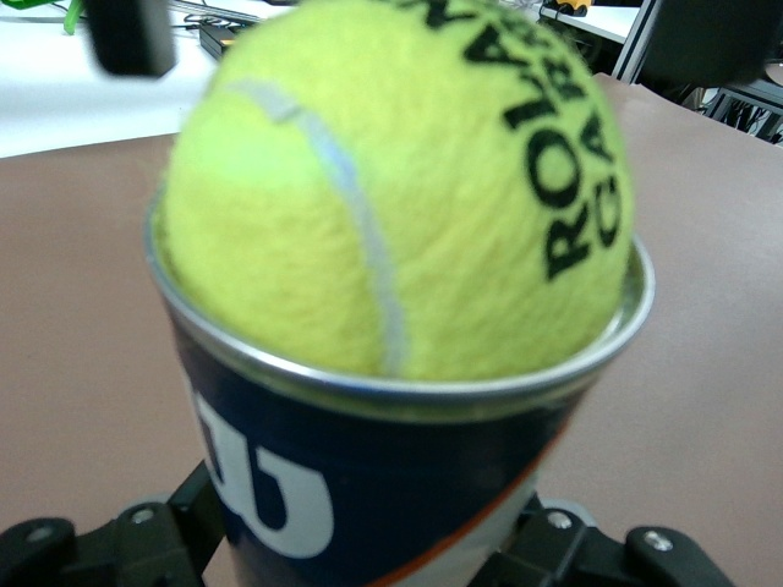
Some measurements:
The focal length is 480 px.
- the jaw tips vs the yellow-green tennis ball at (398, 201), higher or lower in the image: lower
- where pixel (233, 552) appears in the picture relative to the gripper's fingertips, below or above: below
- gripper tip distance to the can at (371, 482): 9.7 cm
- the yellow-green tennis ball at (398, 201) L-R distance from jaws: right 1.1 cm
